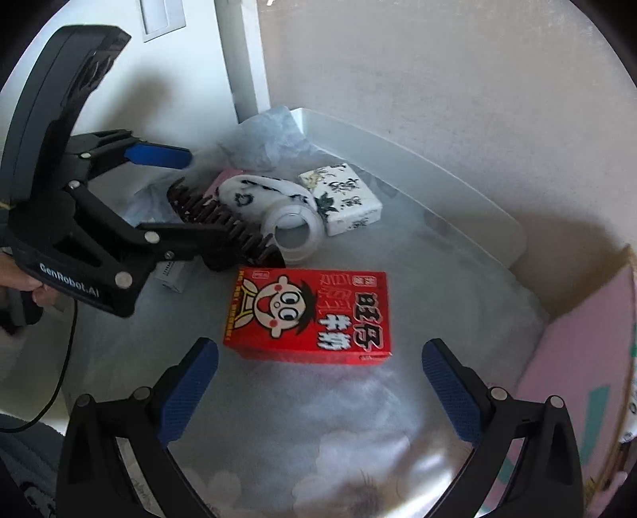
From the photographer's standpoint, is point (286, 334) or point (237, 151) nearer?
point (286, 334)

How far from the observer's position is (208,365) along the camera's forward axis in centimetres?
9.0

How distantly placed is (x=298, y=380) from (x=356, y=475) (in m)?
0.064

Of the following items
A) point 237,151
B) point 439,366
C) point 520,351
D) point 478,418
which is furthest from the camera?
point 237,151

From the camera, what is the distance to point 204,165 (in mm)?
191

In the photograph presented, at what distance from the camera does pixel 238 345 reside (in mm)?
109

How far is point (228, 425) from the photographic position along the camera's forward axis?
10.8 centimetres

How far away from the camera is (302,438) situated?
10.5 centimetres

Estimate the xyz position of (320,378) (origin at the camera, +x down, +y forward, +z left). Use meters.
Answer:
(0.060, 0.123, -0.001)

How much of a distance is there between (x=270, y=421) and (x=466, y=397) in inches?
3.81

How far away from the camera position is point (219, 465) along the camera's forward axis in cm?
9.4

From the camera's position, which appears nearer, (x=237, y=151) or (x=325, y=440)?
(x=325, y=440)

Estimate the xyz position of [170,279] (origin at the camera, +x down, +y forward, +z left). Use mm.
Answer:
(8, 151, 106)

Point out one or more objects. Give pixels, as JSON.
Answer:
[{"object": "milk carton", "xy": [311, 315]}]

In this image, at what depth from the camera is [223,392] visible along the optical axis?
0.389 feet

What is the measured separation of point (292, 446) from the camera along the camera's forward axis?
10.3cm

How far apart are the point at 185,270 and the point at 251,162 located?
4.65 inches

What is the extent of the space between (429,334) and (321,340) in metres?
0.071
